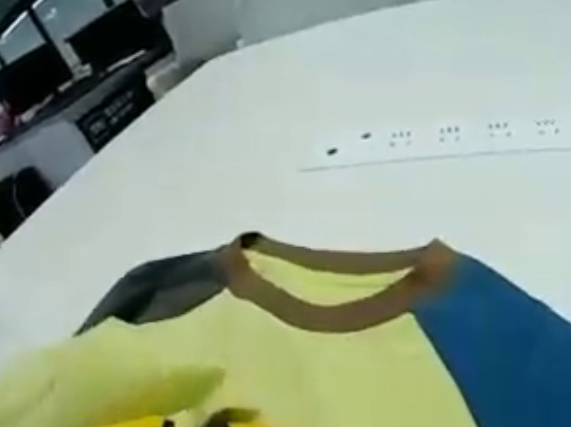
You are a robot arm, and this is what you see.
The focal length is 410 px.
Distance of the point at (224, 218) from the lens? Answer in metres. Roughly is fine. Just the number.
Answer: 0.33
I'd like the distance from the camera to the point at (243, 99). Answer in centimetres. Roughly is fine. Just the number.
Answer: 58
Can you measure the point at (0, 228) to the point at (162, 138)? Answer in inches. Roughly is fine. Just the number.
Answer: 88
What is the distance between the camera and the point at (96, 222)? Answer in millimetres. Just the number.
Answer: 422
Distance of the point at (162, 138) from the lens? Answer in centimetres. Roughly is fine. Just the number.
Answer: 58
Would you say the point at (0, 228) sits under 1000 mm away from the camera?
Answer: No.
